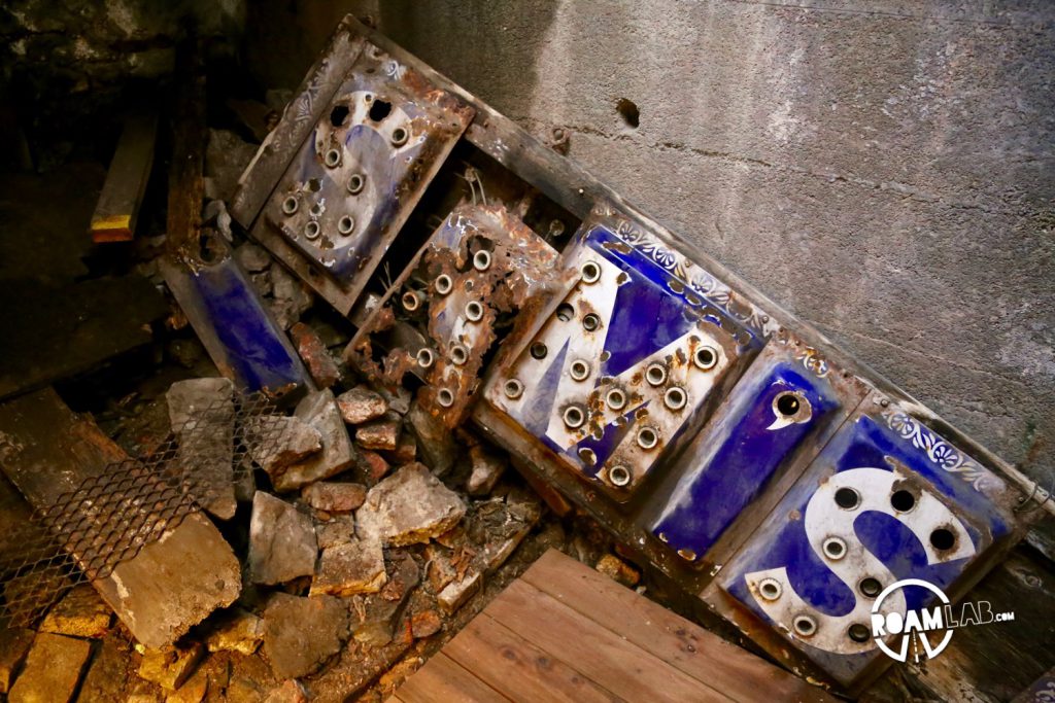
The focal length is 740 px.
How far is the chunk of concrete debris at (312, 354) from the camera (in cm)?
306.8
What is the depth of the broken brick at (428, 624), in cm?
265.2
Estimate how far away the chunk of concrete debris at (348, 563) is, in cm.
262.3
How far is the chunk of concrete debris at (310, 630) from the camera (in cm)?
247.3
